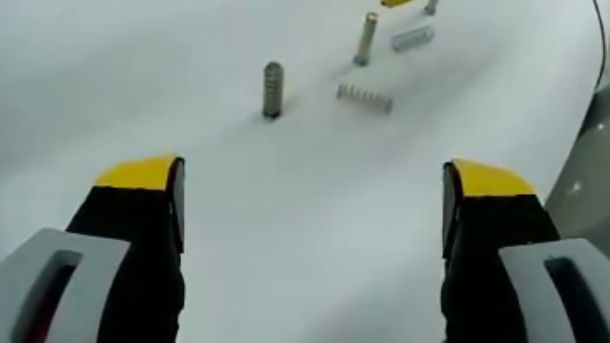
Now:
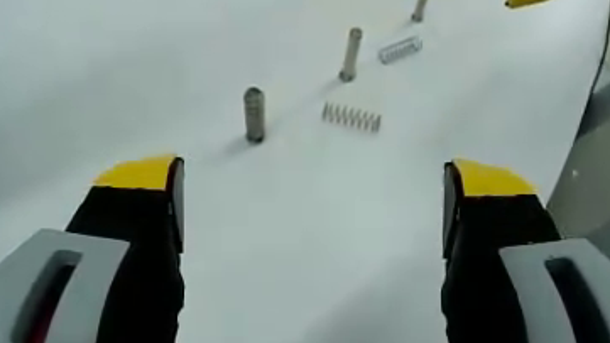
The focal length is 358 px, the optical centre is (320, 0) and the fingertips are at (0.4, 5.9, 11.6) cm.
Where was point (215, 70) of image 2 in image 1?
[230, 53]
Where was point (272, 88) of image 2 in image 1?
[292, 65]
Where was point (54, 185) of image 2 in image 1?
[63, 157]
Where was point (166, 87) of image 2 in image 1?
[183, 65]
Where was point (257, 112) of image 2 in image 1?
[276, 86]
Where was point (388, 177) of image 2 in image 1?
[397, 158]
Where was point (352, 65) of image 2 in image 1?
[366, 50]
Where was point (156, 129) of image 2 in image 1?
[168, 108]
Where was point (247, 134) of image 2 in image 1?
[264, 109]
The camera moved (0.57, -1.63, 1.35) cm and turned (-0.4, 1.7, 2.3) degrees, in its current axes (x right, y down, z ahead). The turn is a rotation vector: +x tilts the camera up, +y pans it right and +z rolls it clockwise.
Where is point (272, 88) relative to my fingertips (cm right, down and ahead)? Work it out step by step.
Match in image 1: (292, 65)
Lens distortion: too large to triangulate
Depth ≈ 32.8 cm
Right of the camera ≈ -4.4 cm
Down from the camera ≈ 8.3 cm
Offset = (right, down, depth) − fingertips = (-4.4, 8.3, 32.8) − (0.4, 5.9, 11.6) = (-4.8, 2.4, 21.2) cm
Between the fingers? no
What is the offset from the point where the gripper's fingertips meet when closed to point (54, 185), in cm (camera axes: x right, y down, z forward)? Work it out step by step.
Match in image 1: (63, 157)
Lens distortion: too large to triangulate
Depth ≈ 20.3 cm
Right of the camera ≈ -21.7 cm
Down from the camera ≈ 15.1 cm
Offset = (right, down, depth) − fingertips = (-21.7, 15.1, 20.3) − (0.4, 5.9, 11.6) = (-22.1, 9.2, 8.7) cm
Between the fingers? no
